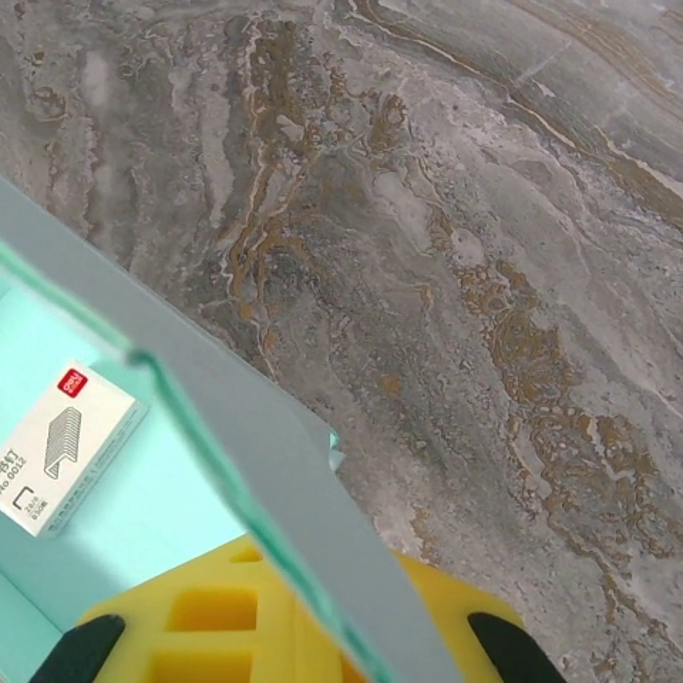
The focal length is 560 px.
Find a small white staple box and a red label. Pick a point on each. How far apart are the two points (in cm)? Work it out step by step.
Small white staple box: at (73, 433), depth ≈ 18.8 cm
Red label: at (73, 383), depth ≈ 19.3 cm
Difference across the image ≈ 1.7 cm
Depth difference = 19.3 − 18.8 = 0.5 cm
Total distance = √(difference across the image² + depth difference²) = √(1.7² + 0.5²) = 1.8 cm
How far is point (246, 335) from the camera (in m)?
0.22
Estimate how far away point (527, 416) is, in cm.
20.0
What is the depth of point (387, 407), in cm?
20.4
